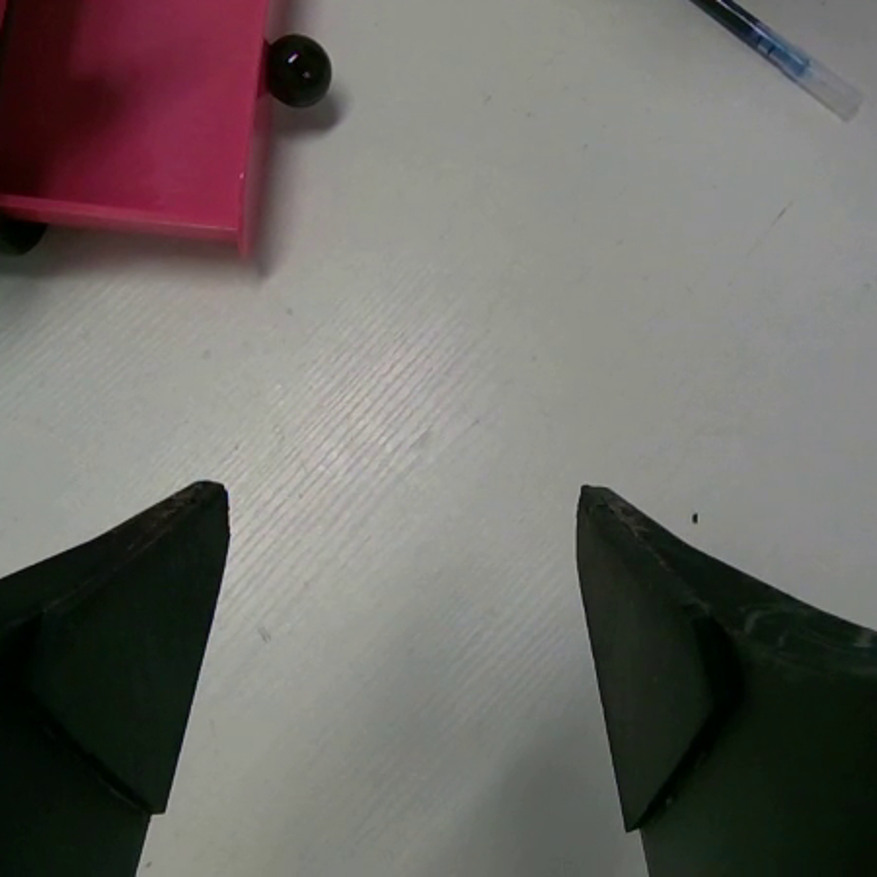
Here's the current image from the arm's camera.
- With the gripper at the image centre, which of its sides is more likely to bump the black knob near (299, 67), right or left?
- left
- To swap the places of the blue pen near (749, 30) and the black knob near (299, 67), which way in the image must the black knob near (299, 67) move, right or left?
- right
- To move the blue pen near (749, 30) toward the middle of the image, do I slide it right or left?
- left
